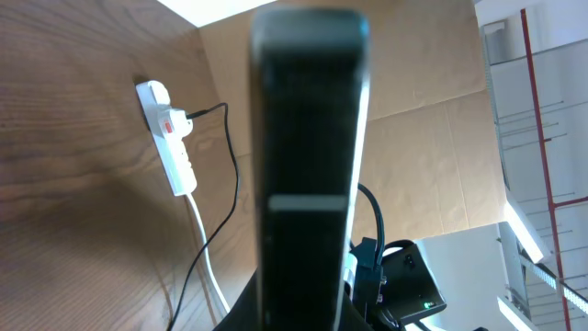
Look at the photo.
1. Is point column 359, row 268 less than 30 centimeters out from the lens?
a) Yes
b) No
a
2. Is point column 245, row 28 less than 54 centimeters out from the lens?
a) Yes
b) No
b
3. Is point column 551, row 54 less than 200 centimeters out from the lens?
a) No
b) Yes
a
